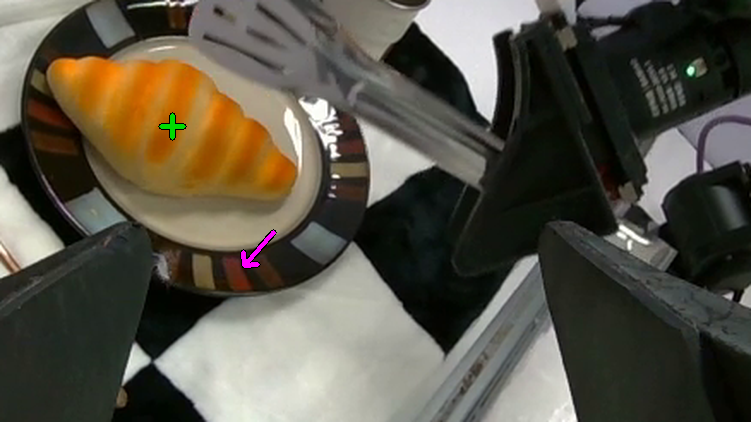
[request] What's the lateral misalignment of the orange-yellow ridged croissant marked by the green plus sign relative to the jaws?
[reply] About 10.1 cm left.
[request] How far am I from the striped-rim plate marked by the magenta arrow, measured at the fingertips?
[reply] About 25.3 cm.
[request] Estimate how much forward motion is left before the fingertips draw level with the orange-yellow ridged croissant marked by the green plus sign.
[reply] I'd say 16.5 cm.
